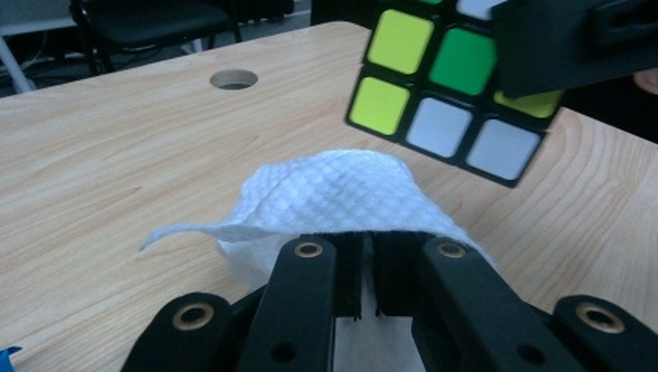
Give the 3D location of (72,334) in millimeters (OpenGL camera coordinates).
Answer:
(-121, -69, -157)

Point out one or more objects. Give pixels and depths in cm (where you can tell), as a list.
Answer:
- white wet wipe [334,192]
- cube [435,93]: 9.5 cm

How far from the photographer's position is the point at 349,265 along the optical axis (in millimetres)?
79

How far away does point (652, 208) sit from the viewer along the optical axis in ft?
0.82

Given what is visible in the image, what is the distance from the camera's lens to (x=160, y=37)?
3.032 feet

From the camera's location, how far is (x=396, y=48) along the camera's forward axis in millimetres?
95

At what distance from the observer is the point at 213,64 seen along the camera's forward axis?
38.2 cm

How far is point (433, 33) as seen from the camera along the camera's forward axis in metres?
0.09

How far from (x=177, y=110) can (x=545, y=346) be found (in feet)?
1.05

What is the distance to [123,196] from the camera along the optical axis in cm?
22.3

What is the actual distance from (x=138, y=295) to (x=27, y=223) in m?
0.09

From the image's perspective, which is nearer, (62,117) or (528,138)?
(528,138)

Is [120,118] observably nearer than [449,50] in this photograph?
No

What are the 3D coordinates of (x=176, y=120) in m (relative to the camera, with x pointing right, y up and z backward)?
(-0.134, 0.058, -0.294)

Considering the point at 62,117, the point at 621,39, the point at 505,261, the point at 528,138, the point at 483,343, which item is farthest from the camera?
the point at 62,117

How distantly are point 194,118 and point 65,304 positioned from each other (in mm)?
177

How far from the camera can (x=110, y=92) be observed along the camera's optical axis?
322 mm
